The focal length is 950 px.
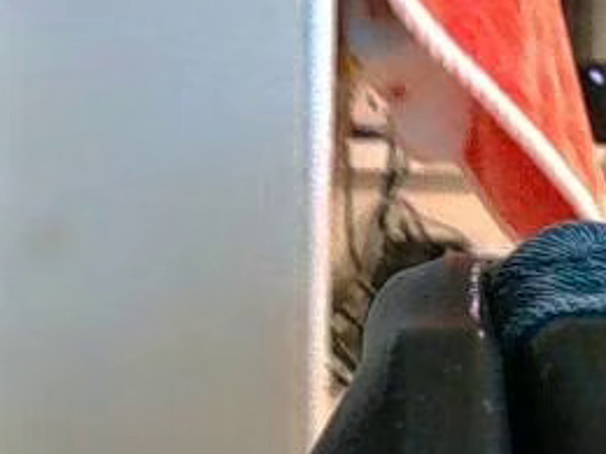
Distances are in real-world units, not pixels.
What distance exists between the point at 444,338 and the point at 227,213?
269 millimetres

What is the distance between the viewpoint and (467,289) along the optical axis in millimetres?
82

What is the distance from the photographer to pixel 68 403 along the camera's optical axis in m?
0.341

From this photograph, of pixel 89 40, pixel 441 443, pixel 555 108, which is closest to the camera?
pixel 441 443

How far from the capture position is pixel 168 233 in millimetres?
338

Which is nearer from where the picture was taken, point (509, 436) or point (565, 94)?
point (509, 436)

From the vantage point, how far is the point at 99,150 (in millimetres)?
334

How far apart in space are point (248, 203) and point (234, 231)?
1.1 centimetres

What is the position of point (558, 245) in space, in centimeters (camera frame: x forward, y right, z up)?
(8.4, 2.3, -0.2)

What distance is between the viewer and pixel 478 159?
49.8 centimetres

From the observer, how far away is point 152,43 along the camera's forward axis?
0.334m

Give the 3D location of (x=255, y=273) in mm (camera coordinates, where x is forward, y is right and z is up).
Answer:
(342, -17, -17)

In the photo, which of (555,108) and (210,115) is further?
(555,108)

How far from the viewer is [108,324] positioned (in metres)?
0.339

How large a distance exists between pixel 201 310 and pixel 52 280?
0.169ft

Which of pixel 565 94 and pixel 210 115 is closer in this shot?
pixel 210 115

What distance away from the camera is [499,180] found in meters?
0.504

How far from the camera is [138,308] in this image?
339 millimetres

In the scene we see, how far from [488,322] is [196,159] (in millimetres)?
267

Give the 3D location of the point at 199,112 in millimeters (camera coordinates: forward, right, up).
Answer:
(337, -36, 40)

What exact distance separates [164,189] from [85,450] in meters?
0.096

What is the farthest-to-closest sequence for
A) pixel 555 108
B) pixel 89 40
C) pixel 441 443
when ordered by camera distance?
1. pixel 555 108
2. pixel 89 40
3. pixel 441 443
